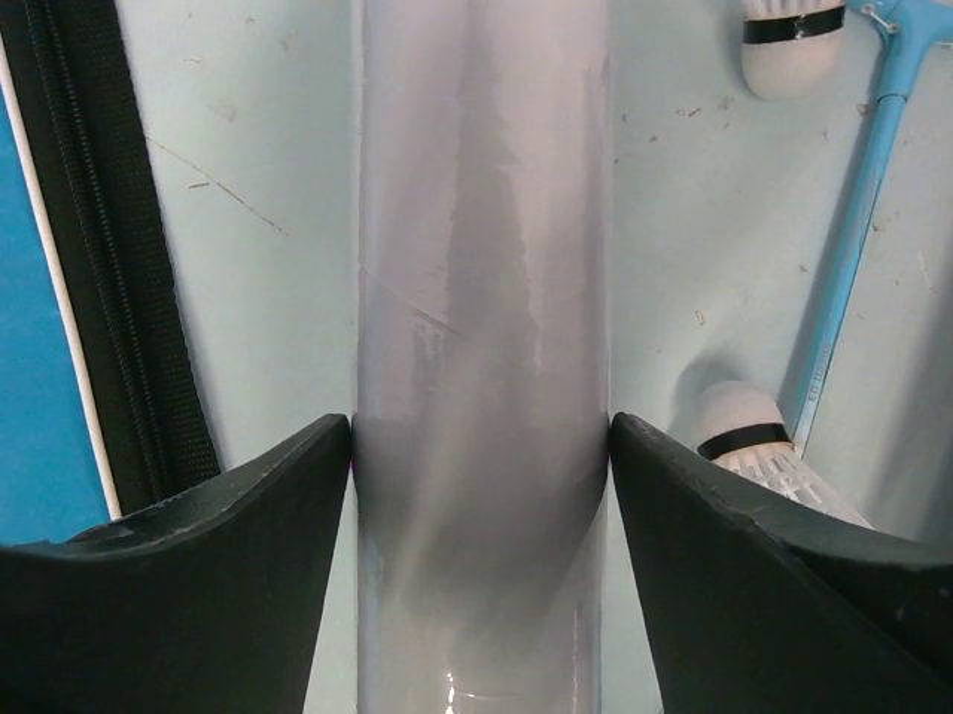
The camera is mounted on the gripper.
Along where the gripper points, the separation between its tips and the white shuttlecock at (792, 36) is four inches.
Measured from the camera, the white tube at (481, 423) is five inches away.
Measured against the claw, the white shuttlecock at (792, 36) lies right.
